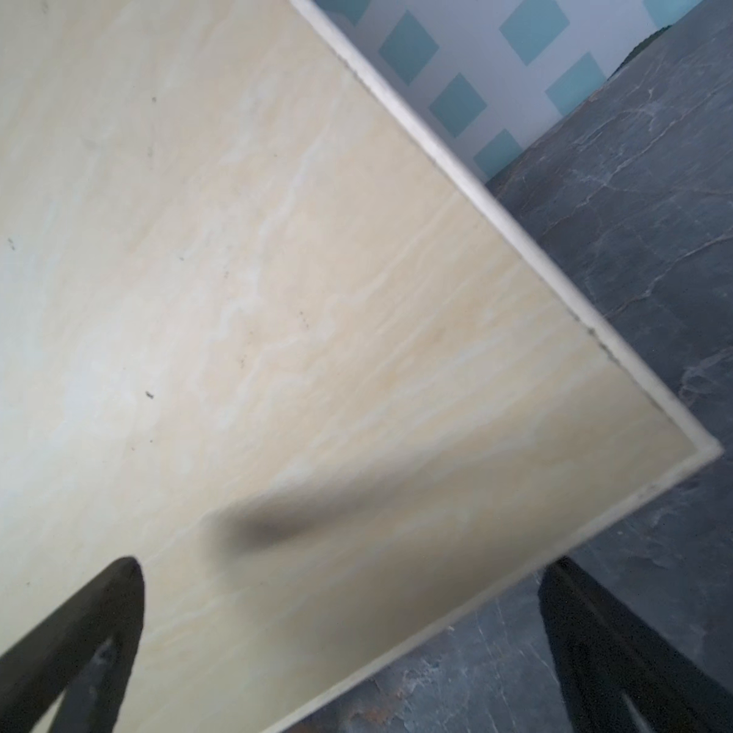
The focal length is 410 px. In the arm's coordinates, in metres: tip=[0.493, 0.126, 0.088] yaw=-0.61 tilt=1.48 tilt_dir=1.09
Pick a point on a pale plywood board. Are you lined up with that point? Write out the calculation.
Pale plywood board: pixel (96, 204)
Spot straight below the gripper: (572, 689)
Error right in the image: about 0.015 m, after correcting for the viewing angle (in raw pixels, the point is left of the landing spot)
Error up in the image: about 0.052 m
Image right, in the arm's axes = (cos(yaw), sin(yaw)) = (cos(-0.61), sin(-0.61)) = (0.820, -0.573)
Image up, in the arm's axes = (-sin(yaw), cos(yaw)) = (0.573, 0.820)
Move = error right * image right + error up * image up = 0.015 * (0.820, -0.573) + 0.052 * (0.573, 0.820) = (0.042, 0.034) m
Goal = tip + move = (0.493, 0.126) + (0.042, 0.034) = (0.535, 0.160) m
Distance to move = sqrt(0.042^2 + 0.034^2) = 0.054 m
Lined up (within 0.02 m)? 0.054 >= 0.02, so no
